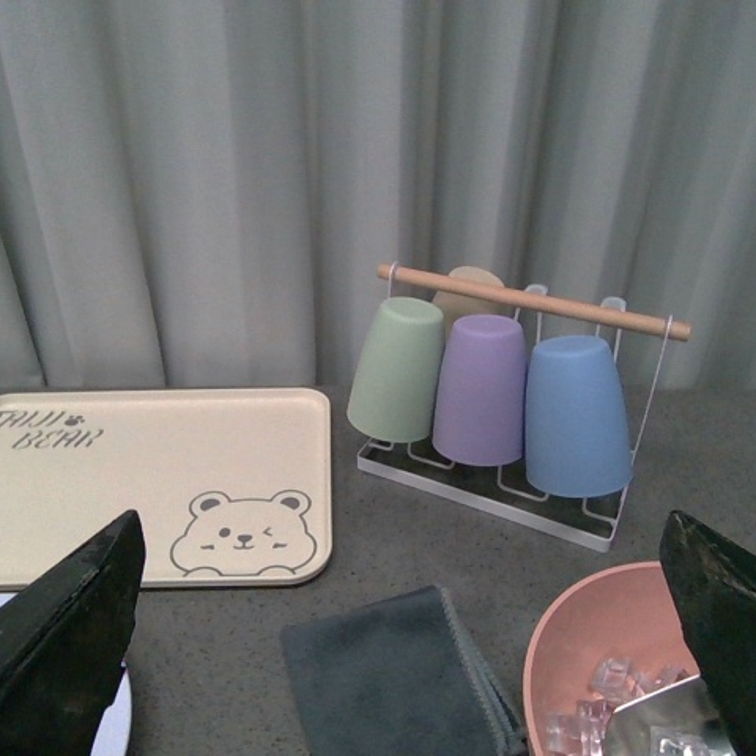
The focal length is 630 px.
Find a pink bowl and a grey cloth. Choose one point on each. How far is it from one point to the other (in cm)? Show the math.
Pink bowl: pixel (607, 662), depth ~ 36.7 cm
Grey cloth: pixel (396, 678), depth ~ 39.5 cm
Offset in the image plane ~ 12.4 cm
Depth offset = 39.5 - 36.7 = 2.8 cm
Straight-line distance = sqrt(offset in the image plane**2 + depth offset**2) = sqrt(12.4**2 + 2.8**2) = 12.7 cm
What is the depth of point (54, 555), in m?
0.50
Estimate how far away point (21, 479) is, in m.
0.59
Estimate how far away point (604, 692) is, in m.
0.36
